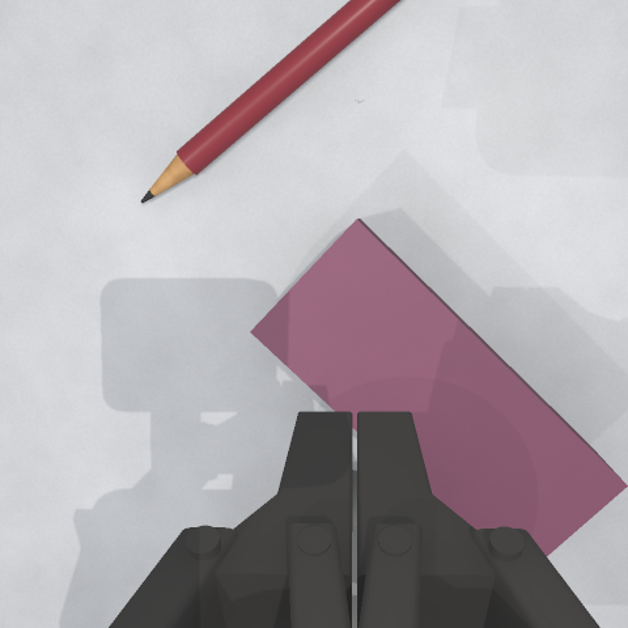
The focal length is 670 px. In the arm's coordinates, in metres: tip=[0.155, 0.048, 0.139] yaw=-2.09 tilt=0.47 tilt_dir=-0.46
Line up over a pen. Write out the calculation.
Pen: pixel (271, 90)
Going straight down, the gripper lands at: (364, 344)
Gap right in the picture ≈ -0.031 m
Gap up in the picture ≈ 0.079 m
Picture right, in the arm's axes = (cos(yaw), sin(yaw)) = (cos(-2.09), sin(-2.09)) = (-0.496, -0.868)
Picture up, in the arm's axes = (-sin(yaw), cos(yaw)) = (0.868, -0.496)
Move = gap right × picture right + gap up × picture up = -0.031 × (-0.496, -0.868) + 0.079 × (0.868, -0.496) = (0.084, -0.012) m
Goal = tip + move = (0.155, 0.048) + (0.084, -0.012) = (0.239, 0.036) m
Length of the move = √(0.084² + (-0.012)²) = 0.085 m
Already lined up (within 0.02 m)? 0.085 ≥ 0.02, so no
